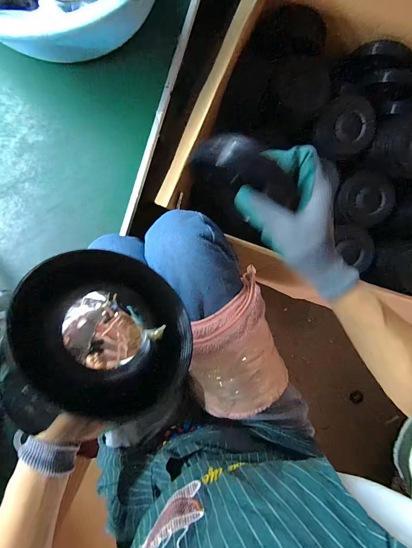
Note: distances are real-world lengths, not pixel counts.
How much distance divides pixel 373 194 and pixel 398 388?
0.458m

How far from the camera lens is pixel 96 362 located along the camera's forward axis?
0.218 m

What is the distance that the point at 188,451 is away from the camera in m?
0.371

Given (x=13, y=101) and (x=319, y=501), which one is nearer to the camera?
(x=319, y=501)

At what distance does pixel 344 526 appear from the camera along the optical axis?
0.646ft

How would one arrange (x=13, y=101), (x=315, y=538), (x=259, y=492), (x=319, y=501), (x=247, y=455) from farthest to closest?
(x=13, y=101) → (x=247, y=455) → (x=259, y=492) → (x=319, y=501) → (x=315, y=538)

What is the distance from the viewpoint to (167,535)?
0.269 meters

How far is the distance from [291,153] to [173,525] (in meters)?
0.388

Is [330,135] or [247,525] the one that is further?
[330,135]

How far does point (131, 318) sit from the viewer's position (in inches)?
9.53

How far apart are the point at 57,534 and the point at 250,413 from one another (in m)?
0.573

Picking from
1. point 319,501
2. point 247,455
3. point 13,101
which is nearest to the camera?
point 319,501

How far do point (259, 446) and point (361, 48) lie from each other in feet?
2.413

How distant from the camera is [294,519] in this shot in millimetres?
218

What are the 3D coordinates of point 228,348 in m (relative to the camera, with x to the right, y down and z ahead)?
(0.028, 0.094, 0.352)

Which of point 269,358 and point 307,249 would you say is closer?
point 307,249

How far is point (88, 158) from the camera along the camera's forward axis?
1.469 ft

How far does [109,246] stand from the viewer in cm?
34.7

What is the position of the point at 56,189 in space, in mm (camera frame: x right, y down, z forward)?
(-235, -134, 442)

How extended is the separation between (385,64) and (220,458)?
0.778 meters

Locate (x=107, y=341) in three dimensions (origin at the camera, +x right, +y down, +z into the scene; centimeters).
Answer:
(-8.0, 5.4, 22.6)

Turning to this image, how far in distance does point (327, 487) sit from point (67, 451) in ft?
0.904

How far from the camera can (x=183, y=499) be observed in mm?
309
